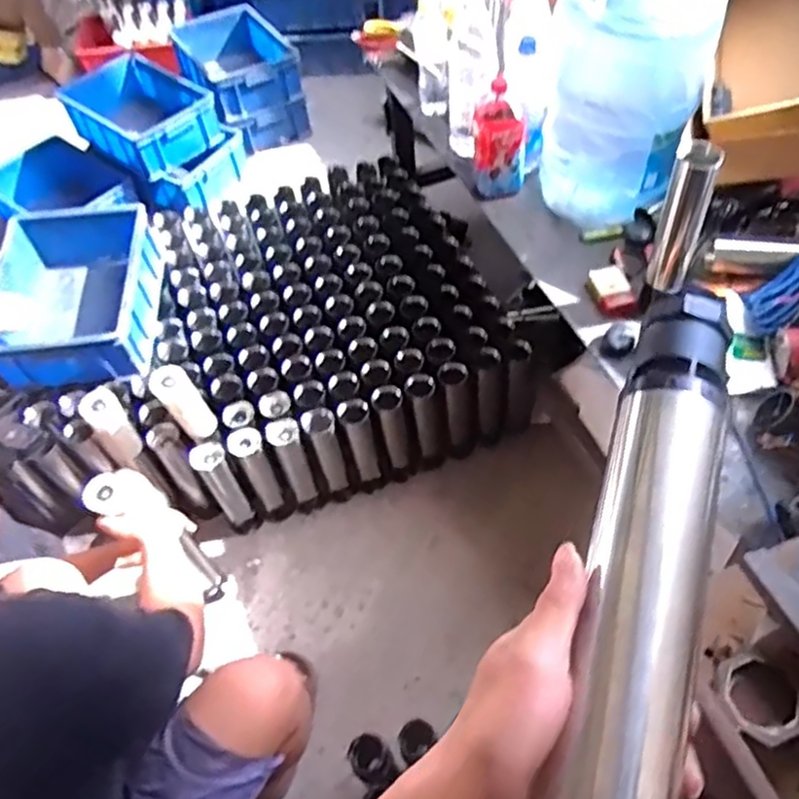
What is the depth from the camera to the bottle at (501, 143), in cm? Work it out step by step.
Edge pixels: (501, 71), (497, 199)
Real size across the view: about 24.0 cm
Apparent size = sqrt((501 - 497)^2 + (199 - 71)^2) = 128 px
Focal length: about 730 px
Depth = focal length * real size / apparent size = 730 * 24.0 / 128 = 136.9 cm
